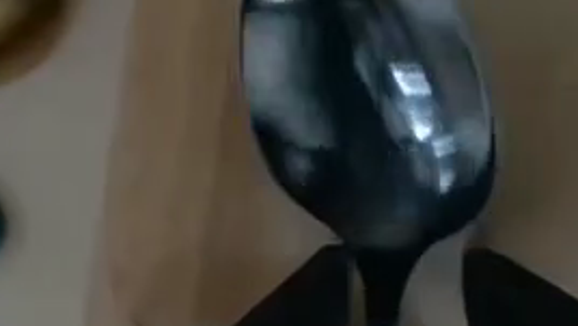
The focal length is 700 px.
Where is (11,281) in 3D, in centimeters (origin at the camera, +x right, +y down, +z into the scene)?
(-4.2, 1.8, 11.1)

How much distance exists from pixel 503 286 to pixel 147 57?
0.054 meters

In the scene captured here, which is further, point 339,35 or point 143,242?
point 143,242

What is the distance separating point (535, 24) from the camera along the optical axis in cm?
7.9

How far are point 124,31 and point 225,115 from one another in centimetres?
1.6

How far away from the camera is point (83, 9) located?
0.089 metres

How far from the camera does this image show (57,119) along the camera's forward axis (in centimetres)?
9.7

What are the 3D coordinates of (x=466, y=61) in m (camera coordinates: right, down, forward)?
(0.021, -0.012, 0.079)

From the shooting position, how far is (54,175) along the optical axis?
10.1cm

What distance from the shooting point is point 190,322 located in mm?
109

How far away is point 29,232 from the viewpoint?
0.106 metres

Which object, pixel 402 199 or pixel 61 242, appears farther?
pixel 61 242

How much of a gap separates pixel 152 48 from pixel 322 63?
0.022 metres

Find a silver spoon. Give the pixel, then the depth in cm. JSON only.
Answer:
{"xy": [365, 96], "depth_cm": 8.2}

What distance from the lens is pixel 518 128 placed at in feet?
0.278

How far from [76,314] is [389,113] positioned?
0.061m

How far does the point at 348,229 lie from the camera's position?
8.9 cm

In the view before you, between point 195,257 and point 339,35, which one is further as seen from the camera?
point 195,257
